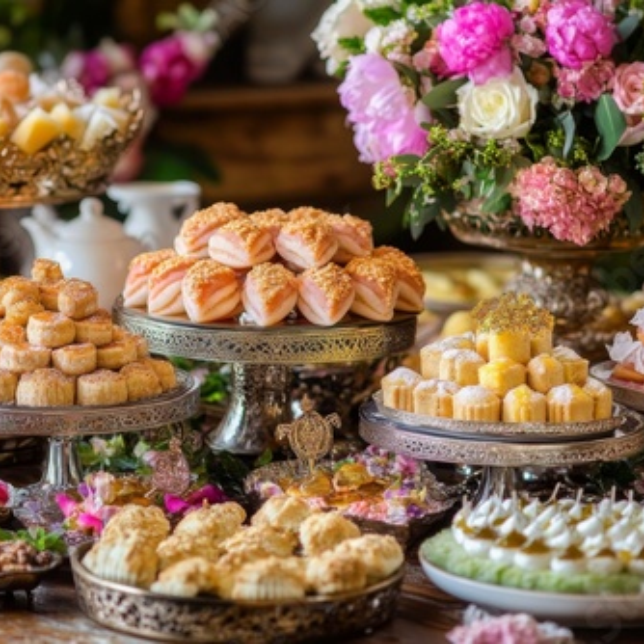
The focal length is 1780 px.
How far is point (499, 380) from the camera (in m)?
2.236
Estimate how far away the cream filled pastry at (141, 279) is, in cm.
255.1
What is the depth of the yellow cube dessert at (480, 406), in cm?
219.9
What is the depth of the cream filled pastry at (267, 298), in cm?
240.8
